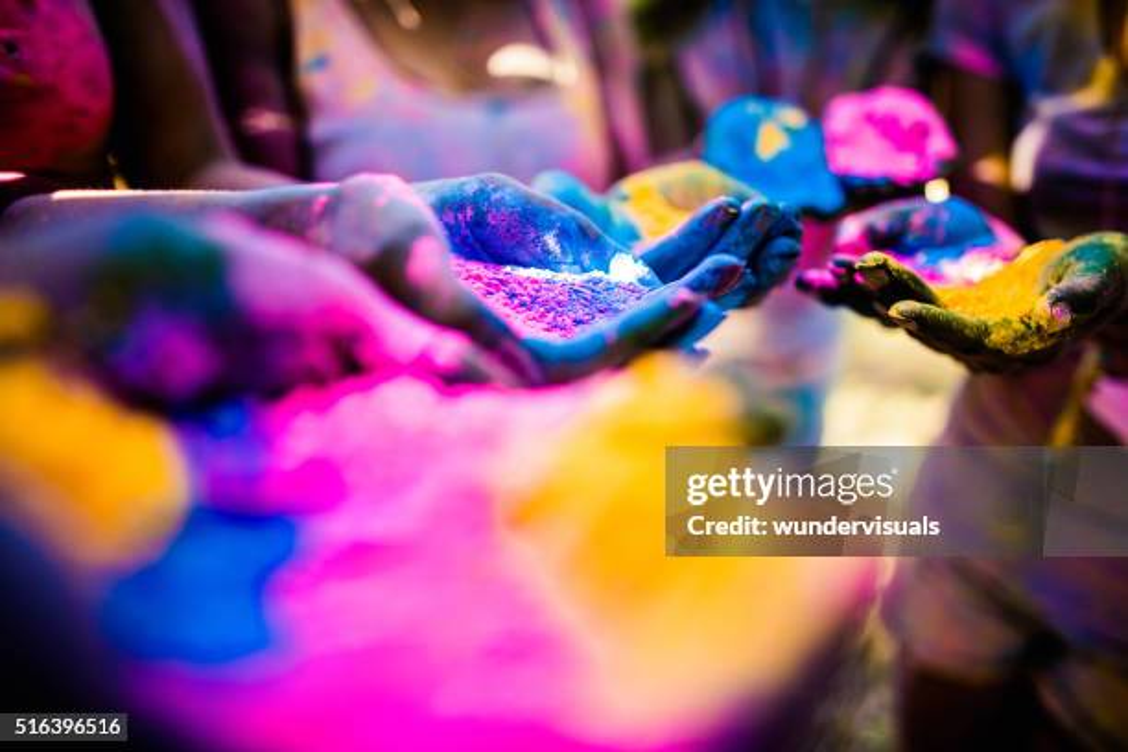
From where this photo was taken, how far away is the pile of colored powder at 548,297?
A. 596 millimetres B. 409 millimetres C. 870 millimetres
B.
